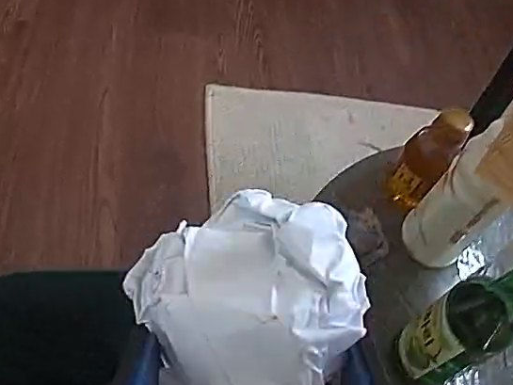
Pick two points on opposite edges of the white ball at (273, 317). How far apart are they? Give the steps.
Physical size ≈ 4.3 cm
Endpoints: (163, 353), (365, 288)
Size in the image = √((365 − 163)² + (353 − 288)²) = 212 px
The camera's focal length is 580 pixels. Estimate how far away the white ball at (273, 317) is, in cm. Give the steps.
Depth = focal length × physical size ÷ size in the image = 580 × 4.3 ÷ 212 = 11.8 cm
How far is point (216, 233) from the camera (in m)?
0.121
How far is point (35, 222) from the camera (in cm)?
63.1
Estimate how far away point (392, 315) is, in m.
0.513
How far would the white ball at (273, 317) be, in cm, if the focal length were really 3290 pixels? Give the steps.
Depth = focal length × physical size ÷ size in the image = 3290 × 4.3 ÷ 212 = 66.7 cm
